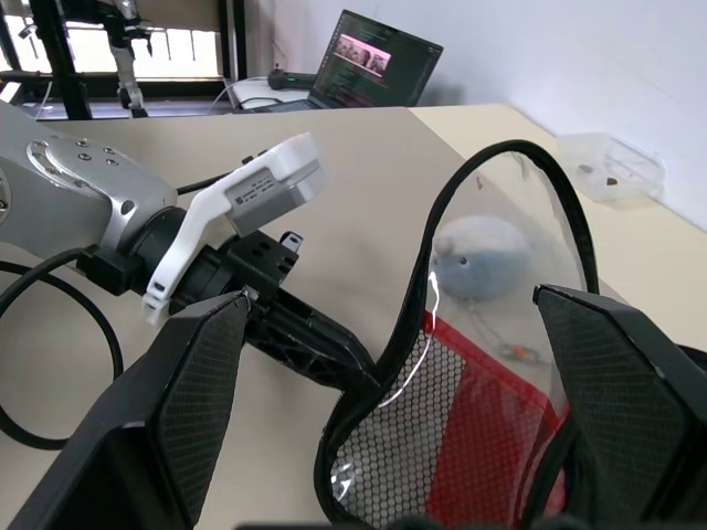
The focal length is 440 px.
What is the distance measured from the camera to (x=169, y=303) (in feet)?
0.663

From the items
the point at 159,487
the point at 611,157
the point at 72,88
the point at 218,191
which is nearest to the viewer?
the point at 159,487

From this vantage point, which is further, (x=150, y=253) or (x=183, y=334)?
(x=150, y=253)

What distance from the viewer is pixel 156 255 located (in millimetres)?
204

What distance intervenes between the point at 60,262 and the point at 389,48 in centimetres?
92.1

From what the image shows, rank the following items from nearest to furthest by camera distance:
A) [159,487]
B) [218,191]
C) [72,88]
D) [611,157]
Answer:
[159,487] → [218,191] → [611,157] → [72,88]

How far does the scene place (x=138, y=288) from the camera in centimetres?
20.9

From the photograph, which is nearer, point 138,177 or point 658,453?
point 658,453

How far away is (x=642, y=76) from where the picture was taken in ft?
1.951

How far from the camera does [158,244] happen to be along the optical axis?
20.5 centimetres

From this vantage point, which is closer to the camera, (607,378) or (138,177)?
(607,378)

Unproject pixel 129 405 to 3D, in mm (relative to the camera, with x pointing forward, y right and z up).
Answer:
(61, -31, -20)

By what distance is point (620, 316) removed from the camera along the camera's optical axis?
77mm

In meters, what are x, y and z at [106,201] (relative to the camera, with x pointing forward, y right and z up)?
(0.197, -0.110, 0.029)

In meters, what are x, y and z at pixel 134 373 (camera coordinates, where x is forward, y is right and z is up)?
(0.067, -0.033, -0.017)

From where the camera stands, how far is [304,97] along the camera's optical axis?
42.45 inches

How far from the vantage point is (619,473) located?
7.2cm

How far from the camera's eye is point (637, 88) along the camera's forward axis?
604mm

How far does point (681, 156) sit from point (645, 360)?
0.663 m

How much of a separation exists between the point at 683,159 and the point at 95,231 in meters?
0.685

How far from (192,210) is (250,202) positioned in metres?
0.025

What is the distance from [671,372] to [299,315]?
0.565 ft

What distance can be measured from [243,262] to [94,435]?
0.147 metres
